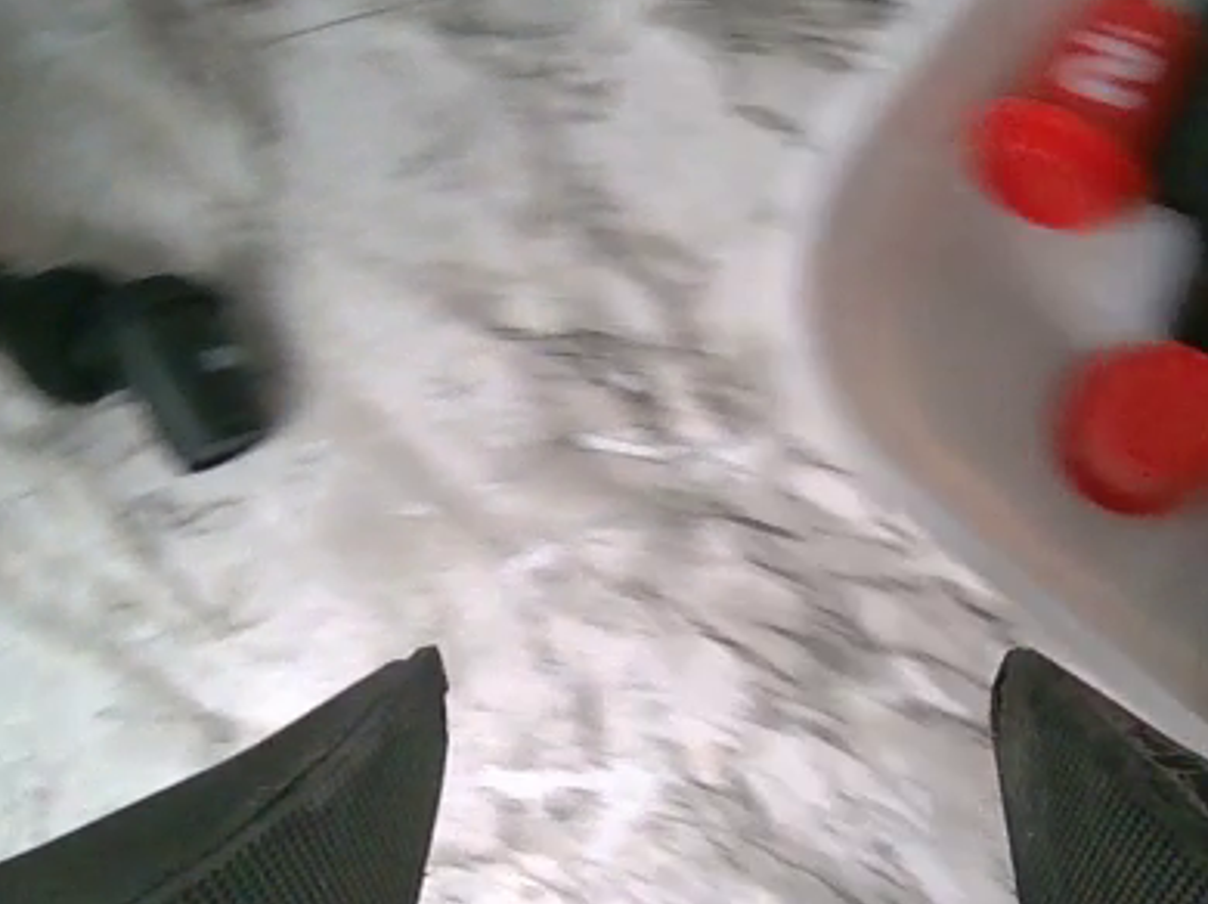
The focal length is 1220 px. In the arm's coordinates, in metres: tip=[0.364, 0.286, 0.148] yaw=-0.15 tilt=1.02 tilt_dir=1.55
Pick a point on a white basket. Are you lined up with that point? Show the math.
White basket: at (949, 314)
Going straight down, the gripper lands at: (836, 696)
Offset right in the picture: about 0.028 m
Offset up in the picture: about 0.084 m
Picture right, in the arm's axes = (cos(yaw), sin(yaw)) = (cos(-0.15), sin(-0.15)) = (0.989, -0.149)
Picture up, in the arm's axes = (-sin(yaw), cos(yaw)) = (0.149, 0.989)
Move = offset right * picture right + offset up * picture up = 0.028 * (0.989, -0.149) + 0.084 * (0.149, 0.989) = (0.040, 0.079) m
Target = tip + move = (0.364, 0.286) + (0.040, 0.079) = (0.404, 0.365) m
Length of the move = sqrt(0.040^2 + 0.079^2) = 0.089 m
Lined up (within 0.02 m)? 0.089 >= 0.02, so no
